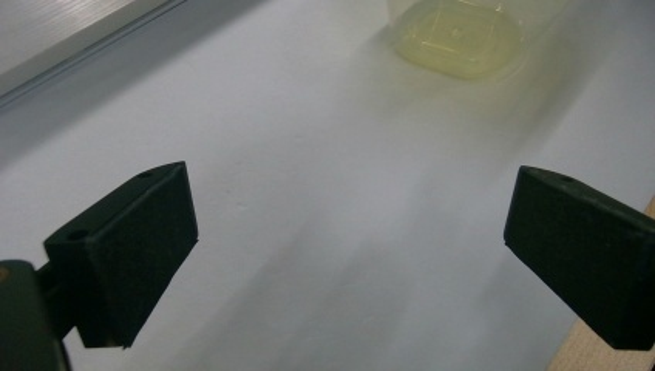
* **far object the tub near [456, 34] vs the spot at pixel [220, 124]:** tub near [456, 34]
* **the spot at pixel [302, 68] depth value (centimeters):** 18
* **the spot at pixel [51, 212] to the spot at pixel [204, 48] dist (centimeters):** 12
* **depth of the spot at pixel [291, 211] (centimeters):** 14
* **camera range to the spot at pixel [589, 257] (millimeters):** 68
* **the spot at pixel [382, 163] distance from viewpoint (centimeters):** 15
